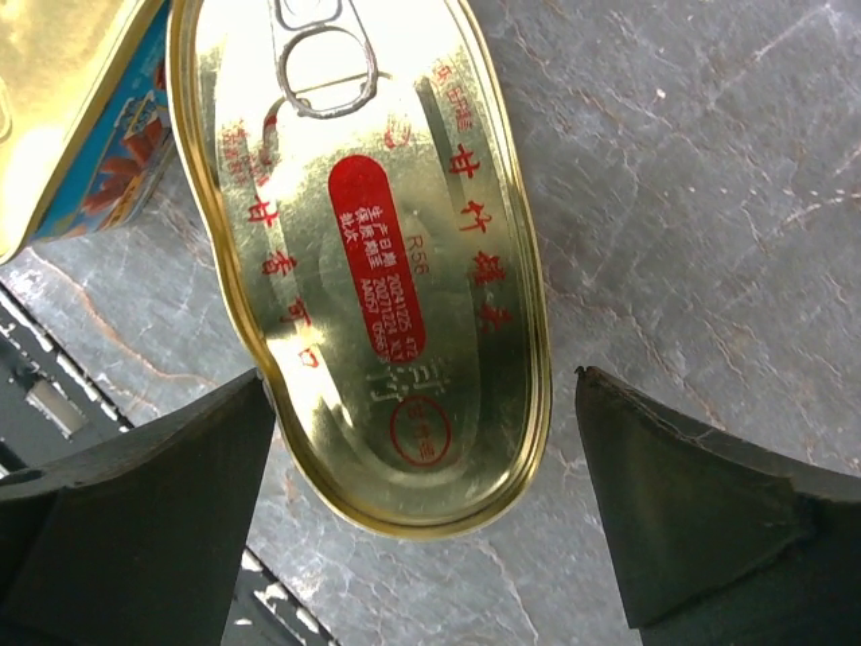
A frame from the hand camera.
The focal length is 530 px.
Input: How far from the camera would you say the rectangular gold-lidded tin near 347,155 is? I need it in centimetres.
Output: 11.4 cm
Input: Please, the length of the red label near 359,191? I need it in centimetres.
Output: 4.9 cm
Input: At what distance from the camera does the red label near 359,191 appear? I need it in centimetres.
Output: 11.6 cm
